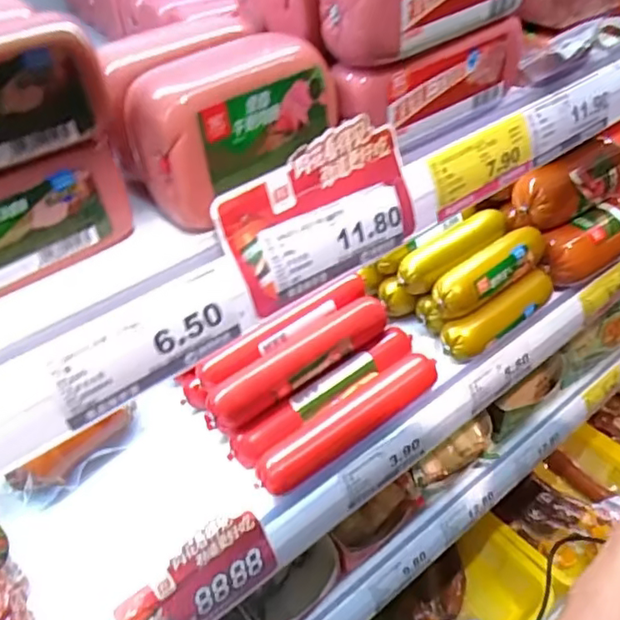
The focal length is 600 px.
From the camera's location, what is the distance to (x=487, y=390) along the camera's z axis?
56.6cm

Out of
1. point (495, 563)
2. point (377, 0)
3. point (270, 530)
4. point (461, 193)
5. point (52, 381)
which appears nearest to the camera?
point (52, 381)

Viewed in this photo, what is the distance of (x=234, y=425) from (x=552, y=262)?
1.165 ft

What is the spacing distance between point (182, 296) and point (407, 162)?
159mm

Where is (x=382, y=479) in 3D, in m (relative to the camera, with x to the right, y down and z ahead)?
(0.061, 0.143, 0.505)

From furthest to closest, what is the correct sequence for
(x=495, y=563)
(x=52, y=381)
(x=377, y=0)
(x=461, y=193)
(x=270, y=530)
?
(x=495, y=563)
(x=270, y=530)
(x=461, y=193)
(x=377, y=0)
(x=52, y=381)

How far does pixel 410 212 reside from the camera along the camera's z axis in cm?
34.7

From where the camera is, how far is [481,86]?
36.4 cm

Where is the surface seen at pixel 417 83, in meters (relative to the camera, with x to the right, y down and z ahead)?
(0.059, -0.123, 0.327)

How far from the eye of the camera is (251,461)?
0.483 m

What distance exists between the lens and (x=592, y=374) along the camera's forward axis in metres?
0.869

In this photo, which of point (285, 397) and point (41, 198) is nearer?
point (41, 198)

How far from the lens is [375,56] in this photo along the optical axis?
0.300 meters

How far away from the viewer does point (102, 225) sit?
290 millimetres

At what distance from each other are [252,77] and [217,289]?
3.94 inches

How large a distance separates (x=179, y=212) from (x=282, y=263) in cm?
5.7

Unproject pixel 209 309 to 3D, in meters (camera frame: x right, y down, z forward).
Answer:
(-0.048, 0.000, 0.287)

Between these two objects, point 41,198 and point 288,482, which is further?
point 288,482

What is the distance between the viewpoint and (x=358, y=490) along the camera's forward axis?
0.496 metres

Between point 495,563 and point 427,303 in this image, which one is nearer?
point 427,303

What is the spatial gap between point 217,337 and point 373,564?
0.485 m

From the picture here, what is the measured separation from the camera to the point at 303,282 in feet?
1.035

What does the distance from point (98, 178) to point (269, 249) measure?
88 mm
